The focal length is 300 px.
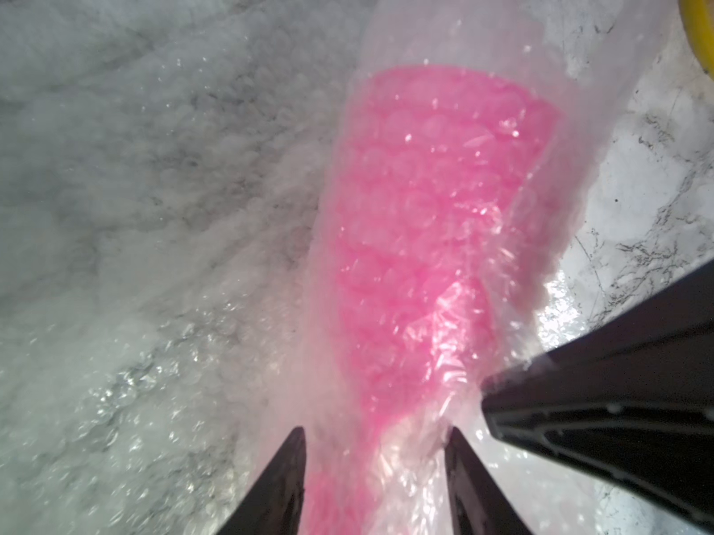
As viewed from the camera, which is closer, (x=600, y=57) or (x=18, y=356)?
(x=18, y=356)

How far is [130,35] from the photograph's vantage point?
5.37 inches

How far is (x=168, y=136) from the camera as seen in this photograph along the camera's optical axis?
14.1cm

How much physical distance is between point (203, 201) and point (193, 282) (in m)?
0.037

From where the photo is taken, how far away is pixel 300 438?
0.289 feet

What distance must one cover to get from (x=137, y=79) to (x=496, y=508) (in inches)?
7.60

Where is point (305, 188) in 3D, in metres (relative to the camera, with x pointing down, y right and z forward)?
(-0.039, -0.026, 0.159)

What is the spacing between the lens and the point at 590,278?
0.219 m

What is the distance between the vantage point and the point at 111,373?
138mm

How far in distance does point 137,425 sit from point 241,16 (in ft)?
0.613

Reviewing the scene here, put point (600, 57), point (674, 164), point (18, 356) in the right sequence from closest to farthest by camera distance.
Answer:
point (18, 356)
point (600, 57)
point (674, 164)

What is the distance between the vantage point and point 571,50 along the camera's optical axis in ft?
0.680

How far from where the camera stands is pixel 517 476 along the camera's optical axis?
20.6 centimetres

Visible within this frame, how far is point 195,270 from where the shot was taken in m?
0.146

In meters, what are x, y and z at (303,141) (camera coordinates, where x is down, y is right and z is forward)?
(-0.061, -0.027, 0.158)

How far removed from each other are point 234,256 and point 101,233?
53 mm

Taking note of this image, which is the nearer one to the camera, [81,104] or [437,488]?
[81,104]

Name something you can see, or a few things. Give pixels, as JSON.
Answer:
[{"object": "bubble wrap", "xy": [479, 42]}, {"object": "pink goblet", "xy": [432, 209]}]
